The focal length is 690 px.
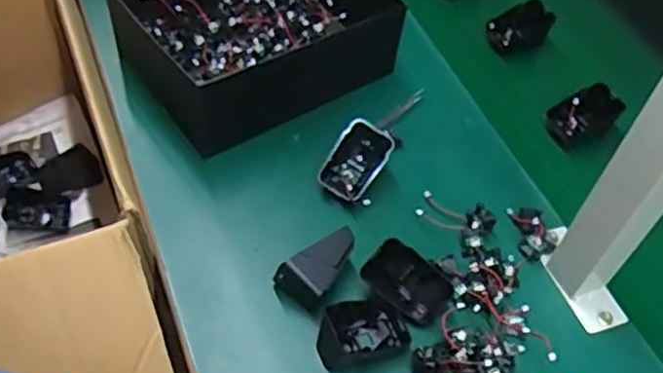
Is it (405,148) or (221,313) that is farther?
(405,148)

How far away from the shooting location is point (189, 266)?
0.568 metres

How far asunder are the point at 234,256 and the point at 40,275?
0.516 ft

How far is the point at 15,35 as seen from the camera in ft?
2.323

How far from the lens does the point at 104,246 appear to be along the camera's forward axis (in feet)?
1.647

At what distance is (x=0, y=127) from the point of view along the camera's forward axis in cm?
78.0

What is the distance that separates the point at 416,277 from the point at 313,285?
0.283 feet

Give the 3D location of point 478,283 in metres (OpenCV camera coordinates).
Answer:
(0.120, 0.080, 0.560)

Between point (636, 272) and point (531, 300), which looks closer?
point (531, 300)

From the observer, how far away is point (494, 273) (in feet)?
1.864

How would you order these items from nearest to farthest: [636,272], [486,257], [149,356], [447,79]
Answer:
[149,356]
[486,257]
[636,272]
[447,79]

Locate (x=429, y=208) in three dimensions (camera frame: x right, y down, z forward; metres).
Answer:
(0.088, 0.020, 0.613)

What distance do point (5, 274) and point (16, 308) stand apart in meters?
0.026

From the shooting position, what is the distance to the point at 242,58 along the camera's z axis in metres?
0.653

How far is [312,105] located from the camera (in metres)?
0.682

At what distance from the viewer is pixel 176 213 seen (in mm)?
593

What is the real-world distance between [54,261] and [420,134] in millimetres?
363

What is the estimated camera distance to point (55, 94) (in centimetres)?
78.8

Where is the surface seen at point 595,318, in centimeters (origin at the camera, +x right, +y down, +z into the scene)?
(21.6, 10.9, 56.0)

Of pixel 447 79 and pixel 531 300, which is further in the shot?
pixel 447 79

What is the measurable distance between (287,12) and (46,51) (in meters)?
0.263

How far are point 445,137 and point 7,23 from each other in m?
0.455

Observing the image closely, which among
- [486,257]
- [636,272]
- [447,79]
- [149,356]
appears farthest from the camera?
[447,79]
